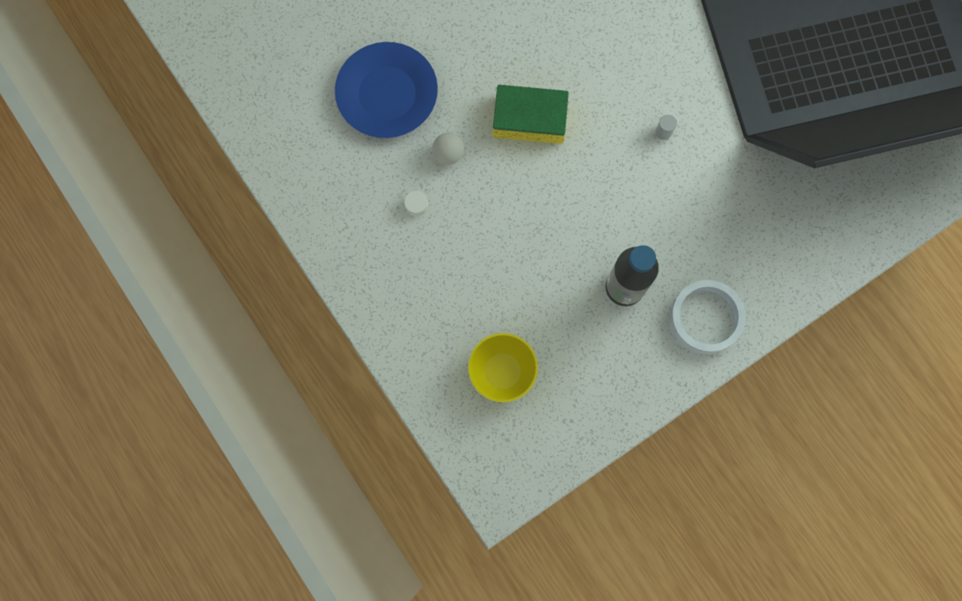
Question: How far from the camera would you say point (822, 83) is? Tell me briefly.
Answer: 4.5 ft, roughly.

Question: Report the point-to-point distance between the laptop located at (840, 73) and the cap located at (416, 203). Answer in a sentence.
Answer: I get 2.0 ft.

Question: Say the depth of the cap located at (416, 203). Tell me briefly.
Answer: About 4.4 ft from the camera.

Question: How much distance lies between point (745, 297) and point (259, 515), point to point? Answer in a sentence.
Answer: I'd say 3.9 ft.

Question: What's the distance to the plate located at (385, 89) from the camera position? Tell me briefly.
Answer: Maybe 4.5 ft.

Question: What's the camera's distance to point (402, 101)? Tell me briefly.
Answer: Around 4.5 ft.

